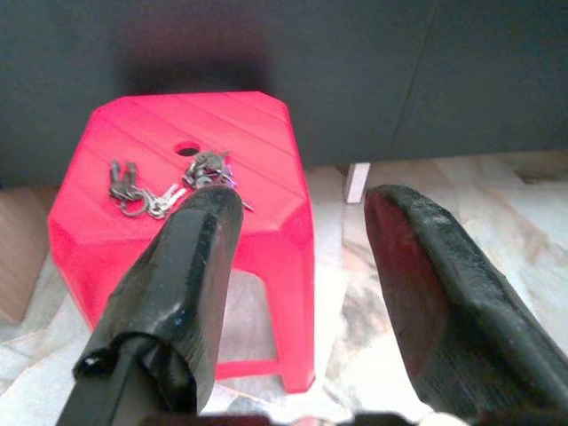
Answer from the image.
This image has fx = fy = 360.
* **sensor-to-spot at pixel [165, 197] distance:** 33.2 centimetres.
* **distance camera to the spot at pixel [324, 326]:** 72.2 centimetres.
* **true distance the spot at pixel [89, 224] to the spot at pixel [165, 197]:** 6.8 centimetres.
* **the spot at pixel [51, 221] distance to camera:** 31.9 centimetres.
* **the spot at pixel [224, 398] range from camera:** 63.0 centimetres.
